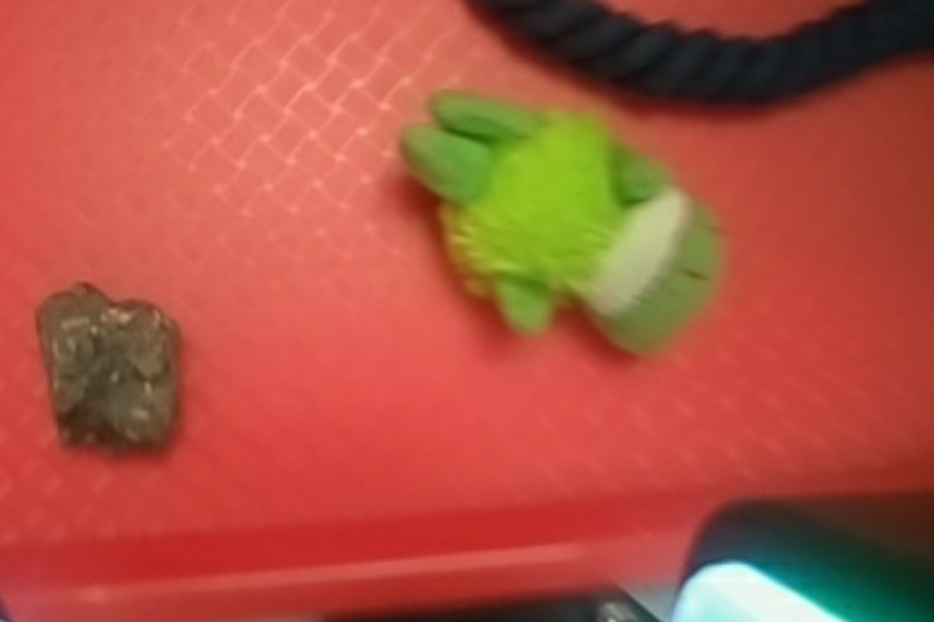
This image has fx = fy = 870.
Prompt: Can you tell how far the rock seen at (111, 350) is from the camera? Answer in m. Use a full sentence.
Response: The estimated depth of the rock seen at (111, 350) from the camera is 0.181 meters.

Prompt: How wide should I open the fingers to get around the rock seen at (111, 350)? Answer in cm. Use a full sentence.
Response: For the rock seen at (111, 350), the width is 2.8 centimeters.

